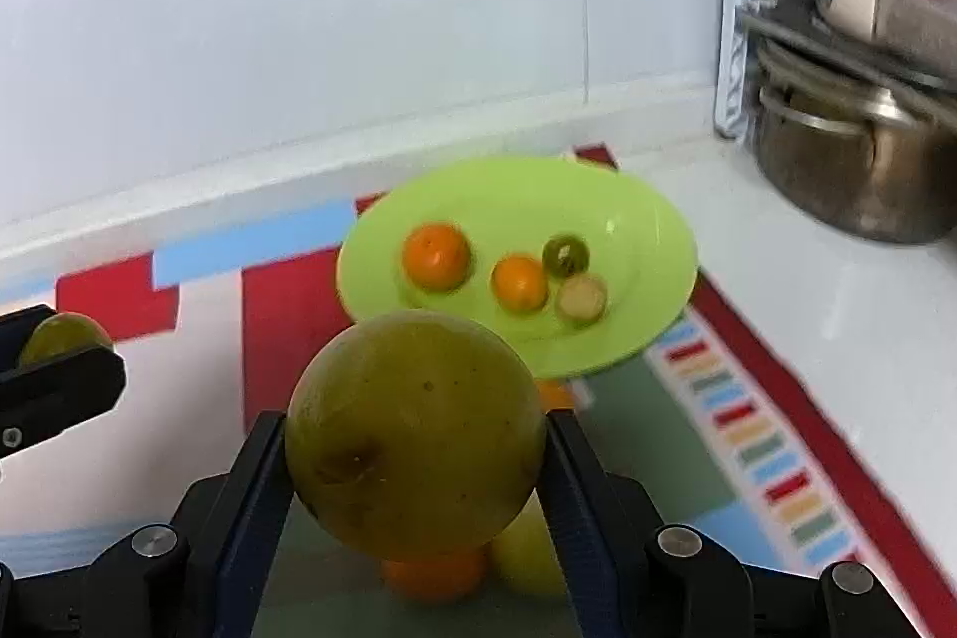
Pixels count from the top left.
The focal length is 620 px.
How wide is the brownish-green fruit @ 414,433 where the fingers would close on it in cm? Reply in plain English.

A gripper closing on the brownish-green fruit @ 414,433 needs an opening of about 4.5 centimeters.

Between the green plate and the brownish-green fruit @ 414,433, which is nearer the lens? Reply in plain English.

Out of the brownish-green fruit @ 414,433 and the green plate, closest to the camera is the brownish-green fruit.

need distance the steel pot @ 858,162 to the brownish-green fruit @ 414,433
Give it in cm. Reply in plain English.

The 3D distance between the steel pot @ 858,162 and the brownish-green fruit @ 414,433 comes to 39.3 centimeters.

